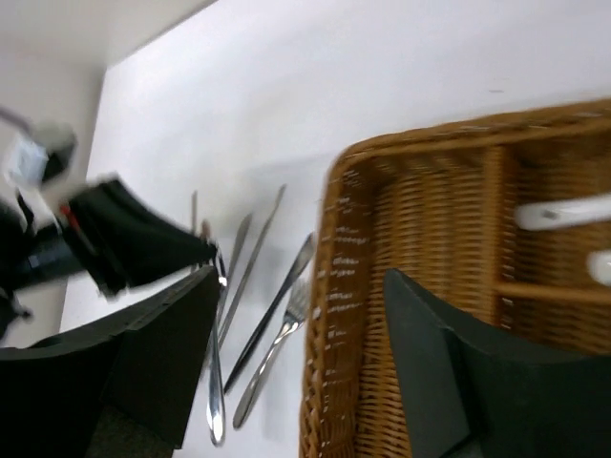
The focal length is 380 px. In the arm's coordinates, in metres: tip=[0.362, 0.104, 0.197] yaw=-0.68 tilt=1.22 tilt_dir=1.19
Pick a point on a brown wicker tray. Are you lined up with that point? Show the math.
Brown wicker tray: at (421, 200)
Where the gripper would land if it went straight down: (455, 296)
Error right in the image ≈ -0.017 m
Error up in the image ≈ 0.076 m
Image right, in the arm's axes = (cos(yaw), sin(yaw)) = (cos(-0.68), sin(-0.68)) = (0.778, -0.629)
Image up, in the arm's axes = (-sin(yaw), cos(yaw)) = (0.629, 0.778)
Move = error right · image right + error up · image up = -0.017 · (0.778, -0.629) + 0.076 · (0.629, 0.778) = (0.035, 0.070) m
New position = tip + move = (0.362, 0.104) + (0.035, 0.070) = (0.397, 0.174) m
Distance to move = √(0.035² + 0.070²) = 0.078 m
Lined up (within 0.02 m)? 0.078 ≥ 0.02, so no
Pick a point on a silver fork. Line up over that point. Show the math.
Silver fork: at (293, 320)
Where the gripper would land if it went straight down: (455, 296)
Error right in the image ≈ -0.163 m
Error up in the image ≈ -0.018 m
Image right, in the arm's axes = (cos(yaw), sin(yaw)) = (cos(-0.68), sin(-0.68)) = (0.778, -0.629)
Image up, in the arm's axes = (-sin(yaw), cos(yaw)) = (0.629, 0.778)
Move = error right · image right + error up · image up = -0.163 · (0.778, -0.629) + (-0.018) · (0.629, 0.778) = (-0.138, 0.089) m
New position = tip + move = (0.362, 0.104) + (-0.138, 0.089) = (0.224, 0.193) m
Distance to move = √((-0.138)² + 0.089²) = 0.164 m
Lined up to begin with (within 0.02 m)? 0.164 ≥ 0.02, so no
